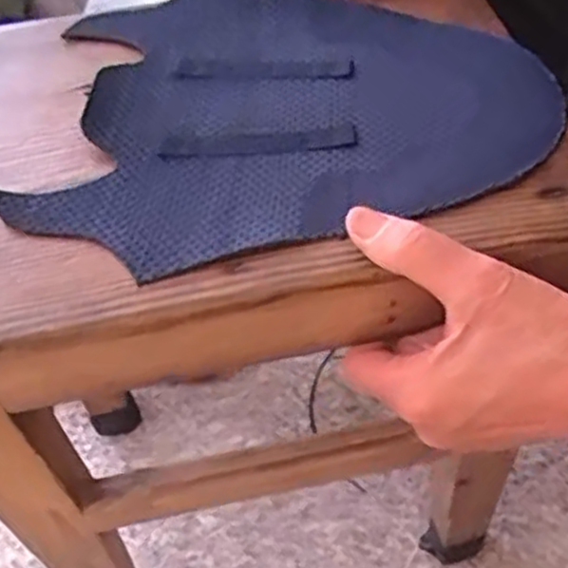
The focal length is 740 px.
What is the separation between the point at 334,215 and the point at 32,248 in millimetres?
130

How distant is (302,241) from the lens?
0.308 m

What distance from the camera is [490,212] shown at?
31.6cm

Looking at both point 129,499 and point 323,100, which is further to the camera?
point 129,499

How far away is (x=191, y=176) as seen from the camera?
0.340 meters

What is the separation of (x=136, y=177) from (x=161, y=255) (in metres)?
0.051

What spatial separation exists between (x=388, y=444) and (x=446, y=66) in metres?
0.217

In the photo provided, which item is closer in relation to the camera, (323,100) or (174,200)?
(174,200)

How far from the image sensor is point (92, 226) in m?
0.323

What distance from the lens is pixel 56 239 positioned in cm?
32.1

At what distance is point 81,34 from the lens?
419mm

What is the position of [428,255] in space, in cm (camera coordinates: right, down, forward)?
(5.7, -1.1, 28.9)

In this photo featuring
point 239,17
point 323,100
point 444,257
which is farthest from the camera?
point 239,17

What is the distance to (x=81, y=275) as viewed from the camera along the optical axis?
307 mm

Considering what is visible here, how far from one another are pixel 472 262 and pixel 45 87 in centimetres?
24.6

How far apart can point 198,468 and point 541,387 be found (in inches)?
8.68

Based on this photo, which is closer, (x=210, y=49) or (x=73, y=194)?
(x=73, y=194)

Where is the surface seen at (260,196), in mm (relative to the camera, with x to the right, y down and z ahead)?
(-10, -39, 328)

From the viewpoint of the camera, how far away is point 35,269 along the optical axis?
1.023ft

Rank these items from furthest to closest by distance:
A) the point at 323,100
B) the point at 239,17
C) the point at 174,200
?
the point at 239,17 → the point at 323,100 → the point at 174,200

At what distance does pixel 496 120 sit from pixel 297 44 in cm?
11.5

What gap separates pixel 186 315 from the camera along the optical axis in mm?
297

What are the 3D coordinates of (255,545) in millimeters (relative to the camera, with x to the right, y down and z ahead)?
(-25, 228, 645)
